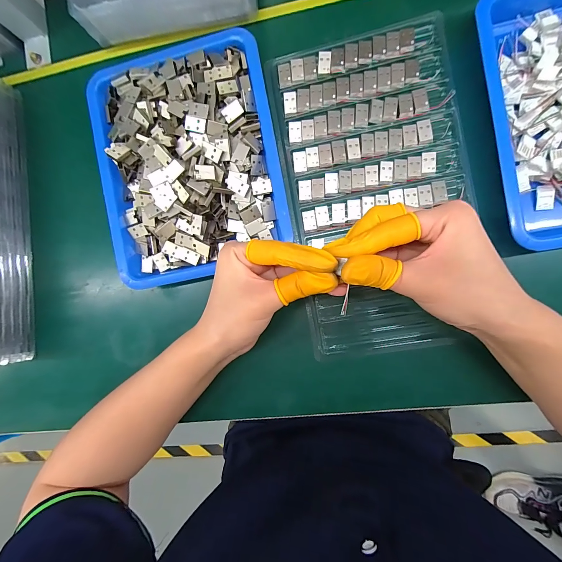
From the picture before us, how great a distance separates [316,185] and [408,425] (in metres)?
0.334

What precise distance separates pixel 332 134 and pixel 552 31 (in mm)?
194

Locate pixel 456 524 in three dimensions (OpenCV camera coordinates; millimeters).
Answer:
(132, 183, 213)

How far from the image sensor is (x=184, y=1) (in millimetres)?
263

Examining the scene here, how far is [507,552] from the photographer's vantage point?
0.630 ft

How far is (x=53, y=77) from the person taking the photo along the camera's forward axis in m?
0.320

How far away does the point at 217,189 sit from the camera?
0.833ft

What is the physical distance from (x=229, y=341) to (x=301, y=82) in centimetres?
24.7

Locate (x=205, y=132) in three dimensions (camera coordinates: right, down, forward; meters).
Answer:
(-0.067, -0.133, 0.254)

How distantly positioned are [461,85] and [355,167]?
11.6cm

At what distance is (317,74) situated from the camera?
26.5cm

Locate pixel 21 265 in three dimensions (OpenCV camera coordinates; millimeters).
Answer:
(-282, -17, 309)

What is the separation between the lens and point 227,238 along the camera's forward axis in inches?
10.81

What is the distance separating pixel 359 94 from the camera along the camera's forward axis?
26.1 cm

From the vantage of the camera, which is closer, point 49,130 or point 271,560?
point 271,560

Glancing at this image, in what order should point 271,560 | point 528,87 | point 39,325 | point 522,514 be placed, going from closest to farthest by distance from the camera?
1. point 271,560
2. point 528,87
3. point 39,325
4. point 522,514

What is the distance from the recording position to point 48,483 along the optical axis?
24.7 centimetres

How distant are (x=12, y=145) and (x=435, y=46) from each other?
1.424 feet

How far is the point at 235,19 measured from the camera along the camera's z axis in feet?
0.903

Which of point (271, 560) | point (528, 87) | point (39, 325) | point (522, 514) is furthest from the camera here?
point (522, 514)

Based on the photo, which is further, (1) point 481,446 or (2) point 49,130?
(1) point 481,446

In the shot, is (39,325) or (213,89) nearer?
(213,89)

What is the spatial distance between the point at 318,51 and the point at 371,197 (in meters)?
0.145
